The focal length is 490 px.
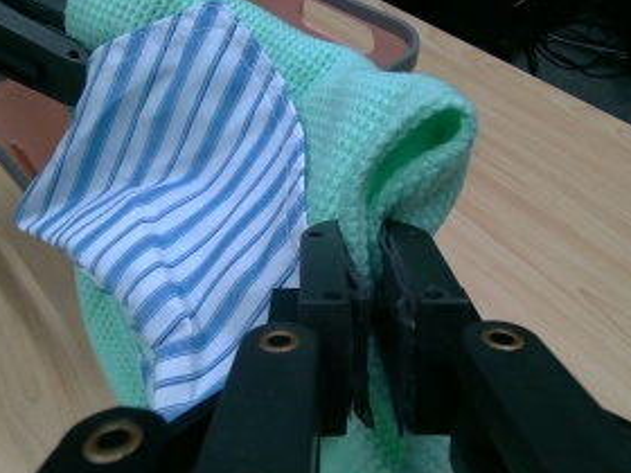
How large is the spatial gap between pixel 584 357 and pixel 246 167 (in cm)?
24.6

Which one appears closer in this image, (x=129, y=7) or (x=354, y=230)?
(x=354, y=230)

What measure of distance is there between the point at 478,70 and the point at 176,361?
450 mm

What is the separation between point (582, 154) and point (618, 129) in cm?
5.3

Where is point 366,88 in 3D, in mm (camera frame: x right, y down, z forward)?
(11, -33, 109)

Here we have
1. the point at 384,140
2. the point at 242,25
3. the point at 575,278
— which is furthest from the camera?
the point at 575,278

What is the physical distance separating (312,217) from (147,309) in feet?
0.14

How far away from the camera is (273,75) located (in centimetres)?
13.1

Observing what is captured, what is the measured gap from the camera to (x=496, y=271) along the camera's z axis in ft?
1.06

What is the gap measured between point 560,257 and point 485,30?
141.3 cm

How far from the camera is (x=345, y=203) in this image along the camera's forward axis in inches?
3.89

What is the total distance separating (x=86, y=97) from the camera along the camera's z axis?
0.441 feet

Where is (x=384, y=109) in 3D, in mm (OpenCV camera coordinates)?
(14, -25, 97)

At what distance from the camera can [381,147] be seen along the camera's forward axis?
95 millimetres

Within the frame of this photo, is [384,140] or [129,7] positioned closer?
[384,140]

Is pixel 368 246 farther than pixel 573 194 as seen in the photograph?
No

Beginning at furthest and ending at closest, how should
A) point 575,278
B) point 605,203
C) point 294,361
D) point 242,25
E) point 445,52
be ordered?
point 445,52, point 605,203, point 575,278, point 242,25, point 294,361

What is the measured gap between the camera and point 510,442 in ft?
0.18

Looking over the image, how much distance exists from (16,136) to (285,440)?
378 millimetres

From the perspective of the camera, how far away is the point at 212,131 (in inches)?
5.49

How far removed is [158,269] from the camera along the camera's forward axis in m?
0.12

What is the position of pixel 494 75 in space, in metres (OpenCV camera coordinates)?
(0.171, -0.154, 0.462)

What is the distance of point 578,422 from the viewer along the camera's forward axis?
5.3 centimetres
